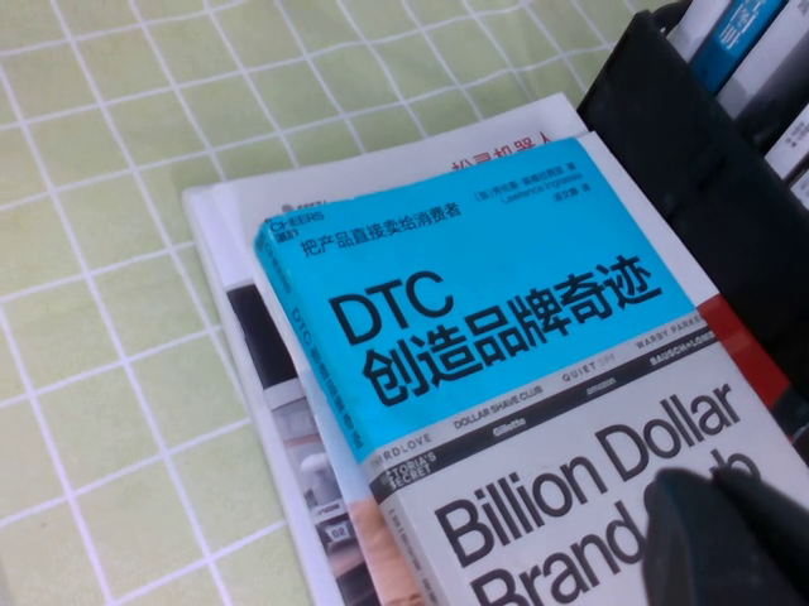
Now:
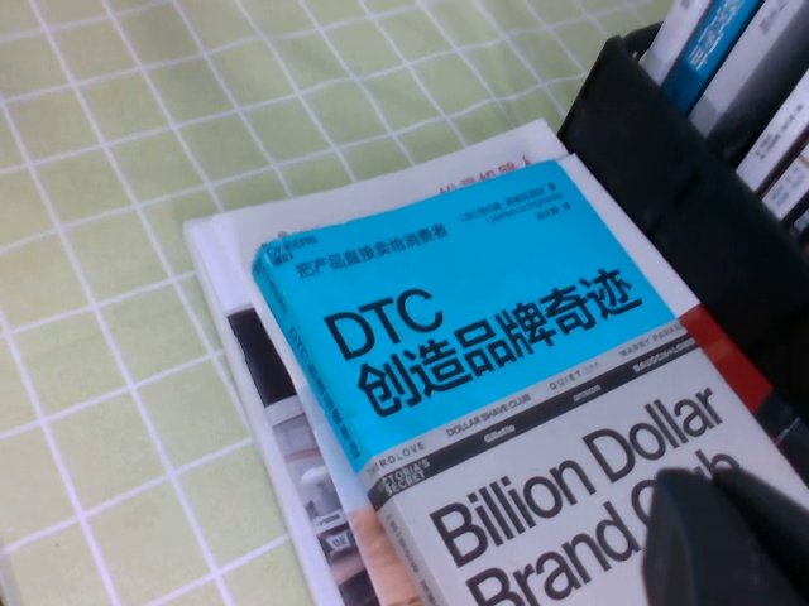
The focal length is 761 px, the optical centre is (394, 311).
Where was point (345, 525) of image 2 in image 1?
[345, 516]
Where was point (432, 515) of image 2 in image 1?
[437, 512]
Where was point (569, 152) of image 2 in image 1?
[589, 129]
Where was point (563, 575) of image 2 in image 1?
[570, 577]
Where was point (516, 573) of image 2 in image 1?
[522, 575]
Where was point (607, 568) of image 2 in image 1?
[616, 571]
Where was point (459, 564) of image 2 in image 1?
[463, 564]
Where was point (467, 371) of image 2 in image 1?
[477, 360]
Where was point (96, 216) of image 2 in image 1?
[91, 180]
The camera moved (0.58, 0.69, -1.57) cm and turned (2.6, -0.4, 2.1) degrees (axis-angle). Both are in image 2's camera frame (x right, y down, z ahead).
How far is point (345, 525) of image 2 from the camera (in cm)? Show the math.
In image 1: (345, 516)
Lens distortion: small
Corrected for the turn = (345, 516) rotated by (-2.6, 0.4, -2.1) degrees = (358, 555)
Disparity in y = 555 - 525 = 30 px
Pixels from centre = 555 - 311 = 244 px
Depth = (focal length × move down - pixels from centre × move ahead) / disparity = (761 × 0.69 - 244 × (-1.57)) / 30 = (525.09 - (-383.08)) / 30 = 908.17 / 30 = 30.3 cm
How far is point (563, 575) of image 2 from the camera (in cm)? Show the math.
In image 1: (570, 577)
Lens distortion: small
Corrected for the turn = (570, 577) rotated by (-2.6, 0.4, -2.1) degrees = (589, 610)
Disparity in y = 610 - 575 = 35 px
Pixels from centre = 610 - 311 = 299 px
Depth = (focal length × move down - pixels from centre × move ahead) / disparity = (761 × 0.69 - 299 × (-1.57)) / 35 = (525.09 - (-469.43)) / 35 = 994.52 / 35 = 28.4 cm
